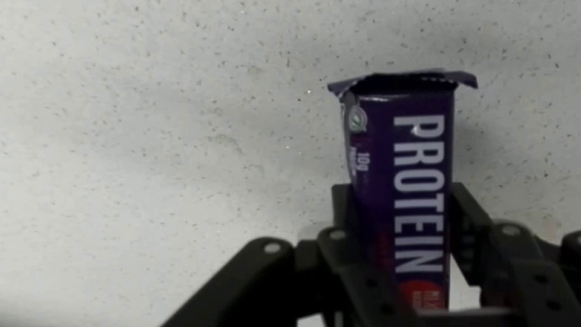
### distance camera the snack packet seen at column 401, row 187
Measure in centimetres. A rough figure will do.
Its depth is about 15 centimetres.

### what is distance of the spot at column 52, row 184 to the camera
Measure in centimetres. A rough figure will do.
Around 38 centimetres.

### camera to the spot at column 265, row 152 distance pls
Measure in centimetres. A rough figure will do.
It's 33 centimetres away.

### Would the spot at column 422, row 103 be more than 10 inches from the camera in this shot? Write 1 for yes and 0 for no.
0

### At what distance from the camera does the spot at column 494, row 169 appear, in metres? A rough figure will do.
Approximately 0.31 metres.

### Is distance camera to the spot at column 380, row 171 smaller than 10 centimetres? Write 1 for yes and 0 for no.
0

